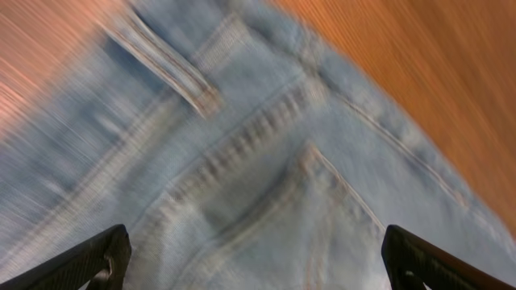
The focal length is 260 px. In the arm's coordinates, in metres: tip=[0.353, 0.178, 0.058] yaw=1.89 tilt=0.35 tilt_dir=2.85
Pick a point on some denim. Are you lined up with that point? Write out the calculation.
Denim: at (215, 137)
Going straight down, the gripper lands at: (233, 180)
Gap right in the picture: about -0.010 m
Gap up in the picture: about 0.027 m
Picture right, in the arm's axes = (cos(yaw), sin(yaw)) = (cos(1.89), sin(1.89)) = (-0.314, 0.949)
Picture up, in the arm's axes = (-sin(yaw), cos(yaw)) = (-0.949, -0.314)
Move = gap right * picture right + gap up * picture up = -0.010 * (-0.314, 0.949) + 0.027 * (-0.949, -0.314) = (-0.022, -0.018) m
Target = tip + move = (0.353, 0.178) + (-0.022, -0.018) = (0.331, 0.160) m
Length of the move = sqrt((-0.022)^2 + (-0.018)^2) = 0.028 m
Lined up (within 0.02 m)? 0.028 >= 0.02, so no
